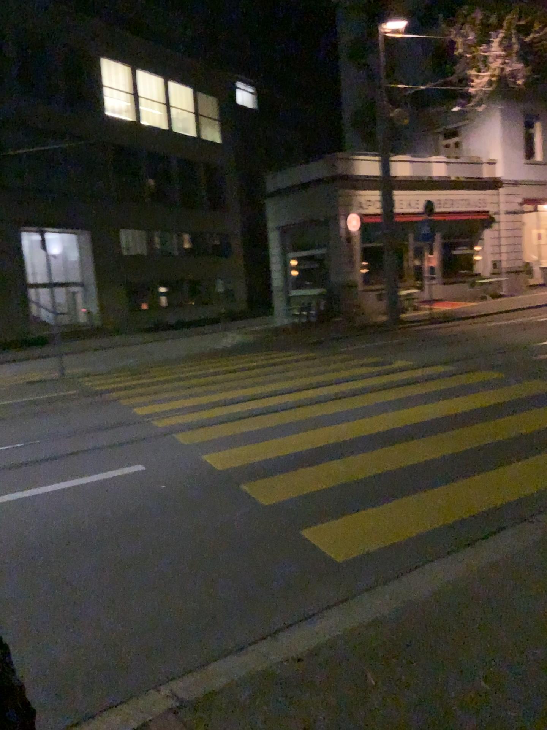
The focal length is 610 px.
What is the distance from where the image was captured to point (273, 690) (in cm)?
251

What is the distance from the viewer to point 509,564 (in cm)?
351

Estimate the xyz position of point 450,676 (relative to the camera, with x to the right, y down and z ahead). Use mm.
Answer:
(727, 1302, 2492)

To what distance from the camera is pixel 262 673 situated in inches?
104

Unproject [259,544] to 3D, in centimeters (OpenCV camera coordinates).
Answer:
(-9, 125, 407)

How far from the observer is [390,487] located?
4.84 meters

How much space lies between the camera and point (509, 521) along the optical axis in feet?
13.6

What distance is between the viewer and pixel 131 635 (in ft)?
10.3

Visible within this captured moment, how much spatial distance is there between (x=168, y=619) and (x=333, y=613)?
88 centimetres

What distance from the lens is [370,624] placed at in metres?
2.98

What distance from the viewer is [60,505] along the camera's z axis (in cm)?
490

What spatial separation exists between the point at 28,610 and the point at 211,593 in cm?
102

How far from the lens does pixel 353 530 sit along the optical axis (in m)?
4.16

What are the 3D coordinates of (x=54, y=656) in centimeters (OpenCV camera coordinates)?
(-107, 147, 300)
